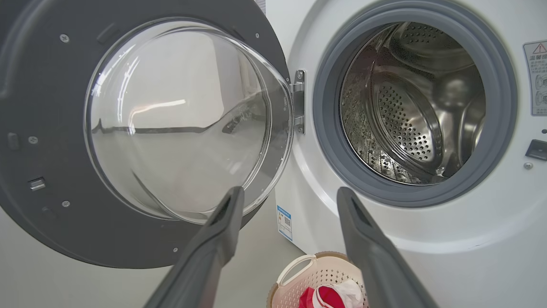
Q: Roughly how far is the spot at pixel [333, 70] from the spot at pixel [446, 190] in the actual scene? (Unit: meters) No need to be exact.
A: 0.28
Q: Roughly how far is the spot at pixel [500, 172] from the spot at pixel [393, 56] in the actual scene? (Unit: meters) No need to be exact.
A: 0.45
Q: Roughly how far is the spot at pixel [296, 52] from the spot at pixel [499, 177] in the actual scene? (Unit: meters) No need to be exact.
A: 0.40
